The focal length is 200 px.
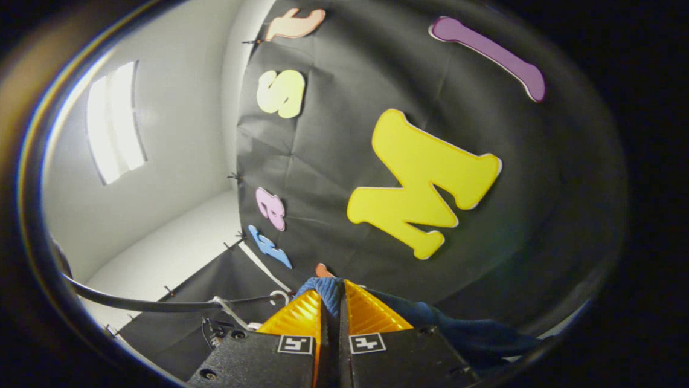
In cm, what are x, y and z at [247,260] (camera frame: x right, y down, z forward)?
(-67.9, 52.7, 118.5)

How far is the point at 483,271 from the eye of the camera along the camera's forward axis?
366 mm

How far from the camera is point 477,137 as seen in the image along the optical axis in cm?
30.4

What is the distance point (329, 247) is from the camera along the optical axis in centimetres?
66.2

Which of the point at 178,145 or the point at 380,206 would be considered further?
the point at 178,145

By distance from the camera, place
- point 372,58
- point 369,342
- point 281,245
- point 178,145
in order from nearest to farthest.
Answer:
point 369,342, point 372,58, point 281,245, point 178,145

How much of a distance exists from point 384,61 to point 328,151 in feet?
1.05

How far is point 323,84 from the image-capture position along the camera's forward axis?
47.2cm

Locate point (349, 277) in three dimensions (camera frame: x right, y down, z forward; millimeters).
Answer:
(22, 344, 657)

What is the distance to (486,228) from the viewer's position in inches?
13.52

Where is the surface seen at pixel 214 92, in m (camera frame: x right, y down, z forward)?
(-1.261, -1.180, 1.359)

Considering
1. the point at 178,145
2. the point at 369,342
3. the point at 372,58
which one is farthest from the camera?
the point at 178,145

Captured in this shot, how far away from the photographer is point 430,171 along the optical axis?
1.258 feet

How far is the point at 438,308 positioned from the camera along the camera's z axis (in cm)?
47.3

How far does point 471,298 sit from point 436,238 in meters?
0.27

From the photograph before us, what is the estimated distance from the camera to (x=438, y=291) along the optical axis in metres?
0.46

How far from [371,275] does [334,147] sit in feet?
1.54

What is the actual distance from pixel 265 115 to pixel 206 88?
1.44 m

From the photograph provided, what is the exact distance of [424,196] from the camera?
40.9cm

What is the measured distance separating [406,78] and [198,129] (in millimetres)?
1996

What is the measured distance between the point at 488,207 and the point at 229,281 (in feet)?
4.77

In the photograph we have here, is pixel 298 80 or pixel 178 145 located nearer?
pixel 298 80

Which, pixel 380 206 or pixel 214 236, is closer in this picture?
pixel 380 206
